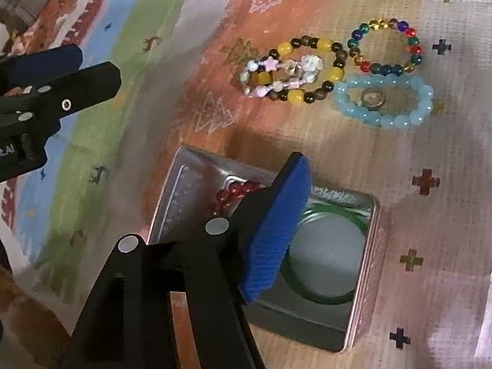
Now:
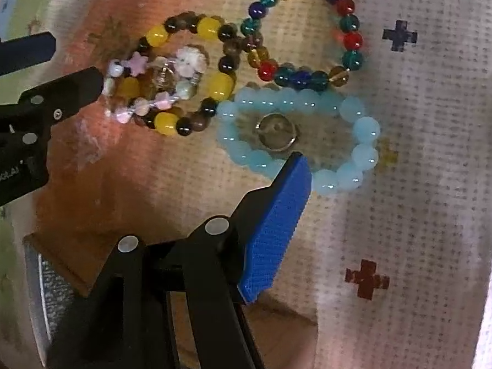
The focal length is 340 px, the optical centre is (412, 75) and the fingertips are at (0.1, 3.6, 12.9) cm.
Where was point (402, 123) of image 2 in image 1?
[445, 89]
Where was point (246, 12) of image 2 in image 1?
[349, 36]
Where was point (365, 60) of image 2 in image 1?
[423, 59]
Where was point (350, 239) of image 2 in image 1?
[416, 156]
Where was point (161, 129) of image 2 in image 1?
[291, 99]
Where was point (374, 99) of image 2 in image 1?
[429, 78]
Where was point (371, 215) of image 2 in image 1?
[428, 140]
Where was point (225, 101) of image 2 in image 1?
[338, 82]
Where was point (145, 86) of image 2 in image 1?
[275, 76]
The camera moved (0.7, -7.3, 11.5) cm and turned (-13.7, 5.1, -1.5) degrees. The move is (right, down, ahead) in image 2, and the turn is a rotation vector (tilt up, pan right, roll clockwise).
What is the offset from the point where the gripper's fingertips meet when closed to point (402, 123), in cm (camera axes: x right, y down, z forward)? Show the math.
In image 1: (445, 89)
Lens distortion: small
Corrected for the turn = (445, 89) rotated by (13.7, -5.1, 1.5) degrees = (416, 7)
Disparity in y = 7 - 123 = -116 px
Pixels from centre = 7 - 75 = -68 px
Depth = (focal length * move down - pixels from centre * move ahead) / disparity = (340 * (-7.3) - (-68) * 11.5) / (-116) = (-2482 - (-782)) / (-116) = -1700 / (-116) = 14.7 cm
Right of the camera = (x - centre x) * depth / focal length = (402 - 412) * 14.7 / 340 = -0.4 cm
Down from the camera = (y - centre y) * depth / focal length = (123 - 75) * 14.7 / 340 = 2.1 cm
Offset = (right, down, depth) - fingertips = (-0.4, 2.1, 14.7) - (0.1, 3.6, 12.9) = (-0.5, -1.5, 1.8) cm
Between the fingers? no
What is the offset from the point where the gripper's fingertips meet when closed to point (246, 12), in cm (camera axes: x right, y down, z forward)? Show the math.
In image 1: (349, 36)
Lens distortion: too large to triangulate
Estimated depth ~ 16.3 cm
Right of the camera ~ -8.9 cm
Down from the camera ~ -3.3 cm
Offset = (right, down, depth) - fingertips = (-8.9, -3.3, 16.3) - (0.1, 3.6, 12.9) = (-9.0, -6.9, 3.4) cm
Between the fingers? no
